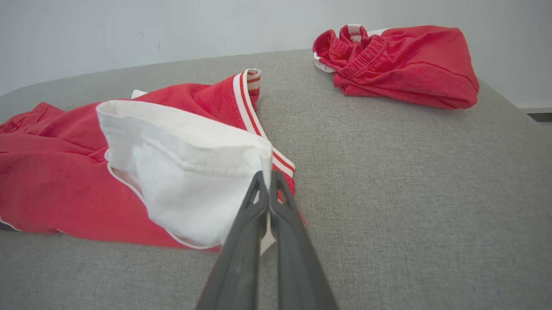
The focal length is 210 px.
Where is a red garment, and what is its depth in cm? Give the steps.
Location: (401, 63)
Endpoints: (314, 52), (473, 71)
Apparent size = sqrt((473 - 314)^2 + (71 - 52)^2) = 160 px
Physical size: about 18.0 cm
Distance = focal length * physical size / apparent size = 210 * 18.0 / 160 = 23.6 cm
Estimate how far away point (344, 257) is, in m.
0.137
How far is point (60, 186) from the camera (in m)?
0.178
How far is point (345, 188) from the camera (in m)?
0.169
